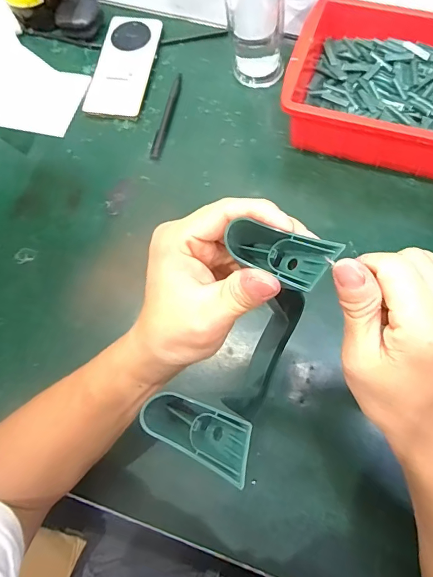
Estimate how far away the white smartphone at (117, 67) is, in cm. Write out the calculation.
Opposite edges: (137, 17), (108, 116)
Actual span parallel to the image plane ≈ 14.0 cm
Span in pixels = √((137 − 108)² + (116 − 17)²) = 103 px
Focal length ≈ 420 px
Distance = focal length × actual span / span in pixels = 420 × 14.0 / 103 = 57.1 cm
